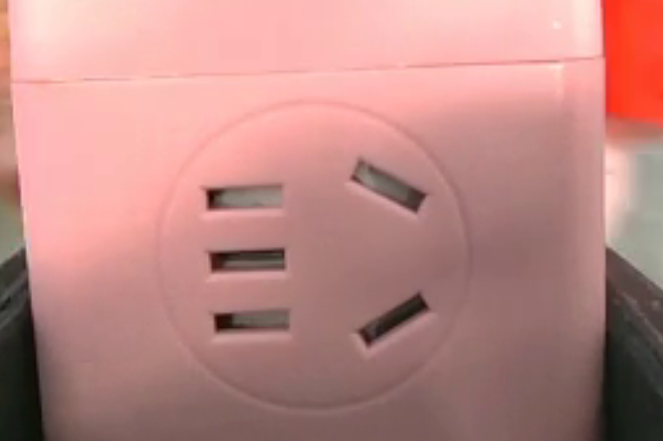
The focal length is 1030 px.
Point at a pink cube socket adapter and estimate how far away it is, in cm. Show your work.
Position in the image: (309, 126)
Endpoints: (27, 223), (601, 207)
Apparent span = sqrt((601 - 27)^2 + (223 - 207)^2) = 574 px
Actual span: about 5.8 cm
Distance = focal length * actual span / apparent span = 1030 * 5.8 / 574 = 10.4 cm
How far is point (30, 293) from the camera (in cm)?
10.6
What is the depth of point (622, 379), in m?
0.100
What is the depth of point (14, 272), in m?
0.117
